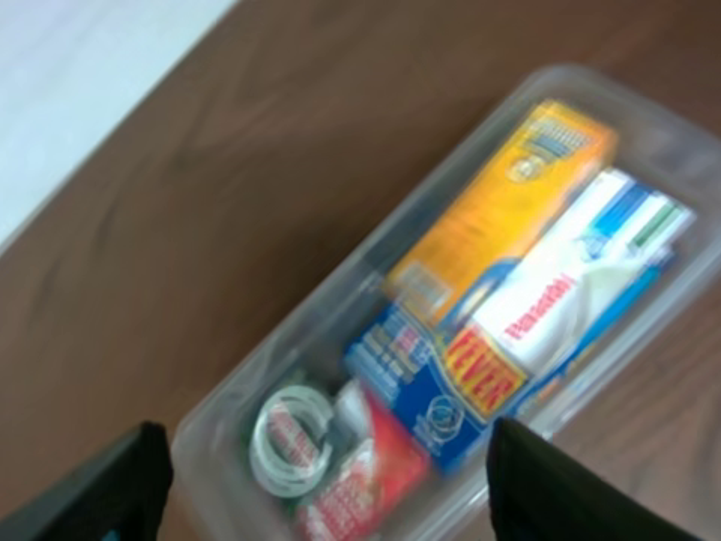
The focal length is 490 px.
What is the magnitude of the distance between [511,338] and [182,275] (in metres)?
0.278

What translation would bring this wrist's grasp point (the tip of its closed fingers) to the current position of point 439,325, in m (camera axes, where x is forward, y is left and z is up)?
(0.177, -0.052, 0.004)

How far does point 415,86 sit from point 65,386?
0.410 meters

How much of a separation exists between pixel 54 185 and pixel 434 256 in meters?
0.423

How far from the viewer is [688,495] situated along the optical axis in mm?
293

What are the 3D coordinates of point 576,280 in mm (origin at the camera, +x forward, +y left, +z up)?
(304, -128, -6)

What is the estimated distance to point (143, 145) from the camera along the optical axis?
0.479 m

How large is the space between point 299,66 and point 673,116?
0.305 meters

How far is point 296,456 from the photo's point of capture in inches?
11.46

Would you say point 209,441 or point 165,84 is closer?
point 209,441

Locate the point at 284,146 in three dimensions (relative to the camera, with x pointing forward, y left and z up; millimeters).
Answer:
(436, 69, 112)

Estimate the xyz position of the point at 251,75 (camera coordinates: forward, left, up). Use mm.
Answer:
(470, 107, 191)

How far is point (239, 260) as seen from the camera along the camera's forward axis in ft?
1.356

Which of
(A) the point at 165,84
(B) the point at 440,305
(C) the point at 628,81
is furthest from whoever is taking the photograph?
(A) the point at 165,84

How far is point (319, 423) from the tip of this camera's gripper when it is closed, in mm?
208

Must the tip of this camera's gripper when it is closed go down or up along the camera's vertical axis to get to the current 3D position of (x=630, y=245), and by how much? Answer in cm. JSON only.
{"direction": "up", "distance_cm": 4.8}

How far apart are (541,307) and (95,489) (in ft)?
0.919

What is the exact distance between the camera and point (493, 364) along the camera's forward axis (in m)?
0.304

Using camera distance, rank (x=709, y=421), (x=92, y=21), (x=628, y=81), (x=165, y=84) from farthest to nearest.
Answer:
(x=165, y=84), (x=92, y=21), (x=628, y=81), (x=709, y=421)

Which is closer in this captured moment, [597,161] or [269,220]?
[597,161]

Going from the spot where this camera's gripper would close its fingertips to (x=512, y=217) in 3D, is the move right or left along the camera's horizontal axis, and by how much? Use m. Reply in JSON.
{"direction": "right", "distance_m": 0.093}

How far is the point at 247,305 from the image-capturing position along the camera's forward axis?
398mm

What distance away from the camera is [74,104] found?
17.38 inches

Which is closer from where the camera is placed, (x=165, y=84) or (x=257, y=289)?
(x=257, y=289)

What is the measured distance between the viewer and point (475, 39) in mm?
418

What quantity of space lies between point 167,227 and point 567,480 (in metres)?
0.434

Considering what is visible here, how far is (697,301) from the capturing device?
1.057ft
